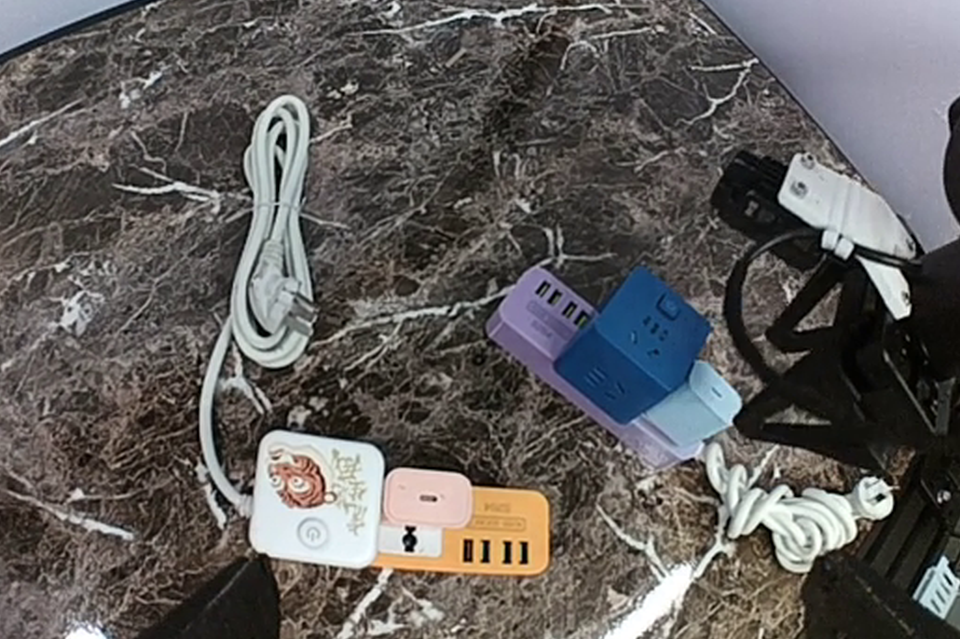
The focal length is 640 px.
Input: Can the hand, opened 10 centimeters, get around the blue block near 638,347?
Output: Yes
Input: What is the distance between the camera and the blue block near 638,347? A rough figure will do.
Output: 34 centimeters
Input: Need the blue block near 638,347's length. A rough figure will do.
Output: 8 centimeters
